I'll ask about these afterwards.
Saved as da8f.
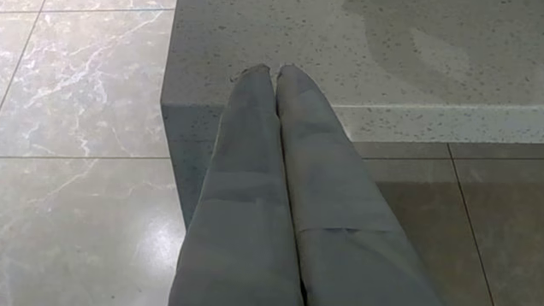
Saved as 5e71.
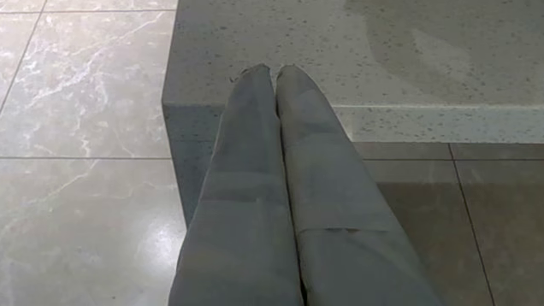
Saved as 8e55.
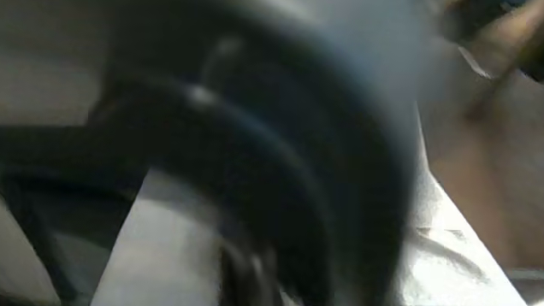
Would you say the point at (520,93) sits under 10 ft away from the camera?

yep

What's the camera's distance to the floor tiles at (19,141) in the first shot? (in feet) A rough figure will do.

5 ft

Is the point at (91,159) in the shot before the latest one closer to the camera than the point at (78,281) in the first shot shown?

nope

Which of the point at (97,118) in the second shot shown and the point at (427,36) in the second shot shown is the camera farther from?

the point at (97,118) in the second shot shown

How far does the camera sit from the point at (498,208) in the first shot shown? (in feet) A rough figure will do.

4 ft

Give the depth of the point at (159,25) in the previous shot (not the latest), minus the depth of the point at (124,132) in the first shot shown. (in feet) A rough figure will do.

1 ft

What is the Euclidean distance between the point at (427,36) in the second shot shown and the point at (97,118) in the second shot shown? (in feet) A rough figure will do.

4 ft

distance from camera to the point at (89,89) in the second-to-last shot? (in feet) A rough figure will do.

5 ft

